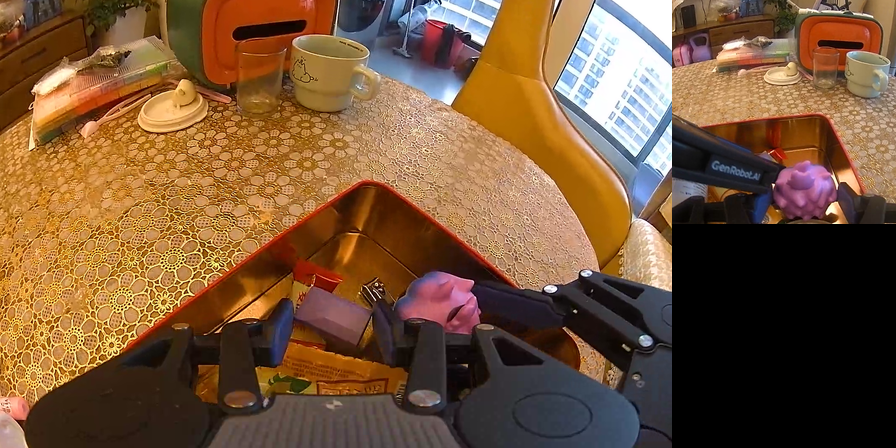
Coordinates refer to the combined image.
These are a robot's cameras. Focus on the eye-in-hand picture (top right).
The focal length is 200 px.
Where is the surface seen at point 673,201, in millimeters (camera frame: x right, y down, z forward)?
(-92, 68, 135)

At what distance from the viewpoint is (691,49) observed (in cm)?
154.7

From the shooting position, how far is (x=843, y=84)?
0.43 metres

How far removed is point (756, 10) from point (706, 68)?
135.9cm

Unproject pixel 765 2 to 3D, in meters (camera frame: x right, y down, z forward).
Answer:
(-0.184, -0.975, 1.620)

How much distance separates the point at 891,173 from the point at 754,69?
406mm

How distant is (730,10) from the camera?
1485 millimetres

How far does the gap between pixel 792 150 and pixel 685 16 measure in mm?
1851

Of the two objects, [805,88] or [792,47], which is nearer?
[805,88]

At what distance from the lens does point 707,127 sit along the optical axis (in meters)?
0.21

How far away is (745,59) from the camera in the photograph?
50.2cm

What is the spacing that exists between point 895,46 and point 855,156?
128.4cm

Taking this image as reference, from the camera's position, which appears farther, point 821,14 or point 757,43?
point 757,43

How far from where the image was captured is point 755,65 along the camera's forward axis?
52.5 centimetres

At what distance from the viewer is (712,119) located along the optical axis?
1.120 ft

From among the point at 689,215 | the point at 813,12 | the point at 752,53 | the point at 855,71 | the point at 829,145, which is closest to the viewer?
the point at 689,215

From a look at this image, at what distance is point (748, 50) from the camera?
19.47 inches
